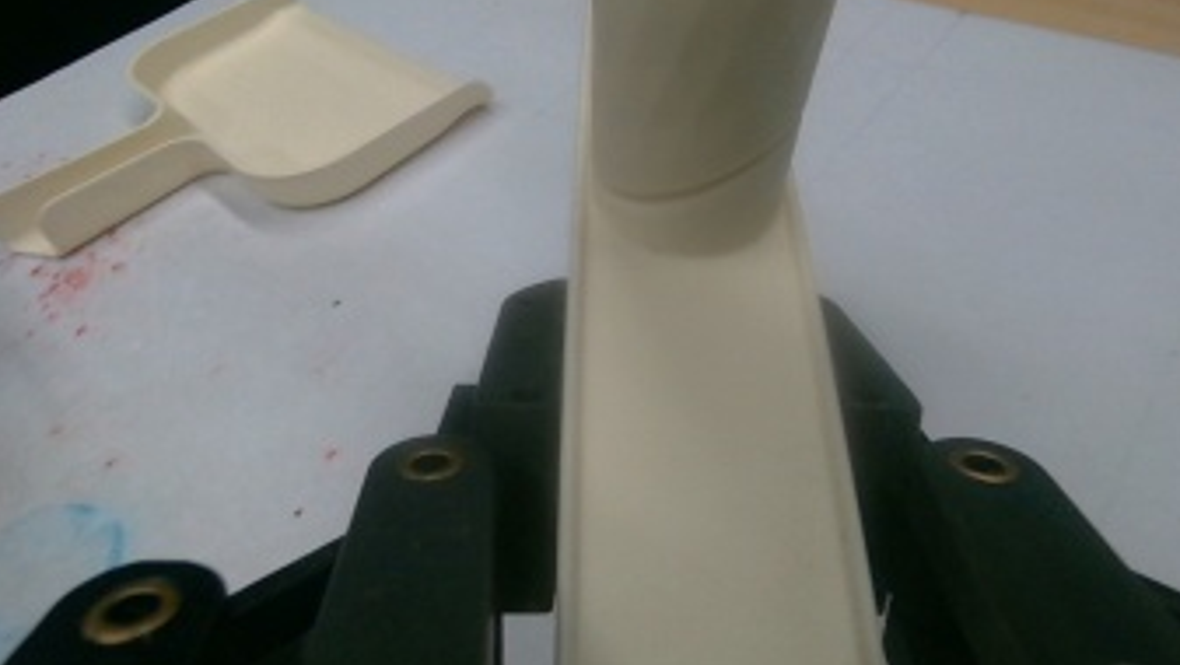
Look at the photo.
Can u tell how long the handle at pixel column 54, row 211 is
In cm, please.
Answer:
~8.5 cm.
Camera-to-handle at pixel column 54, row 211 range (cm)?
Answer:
~29.3 cm.
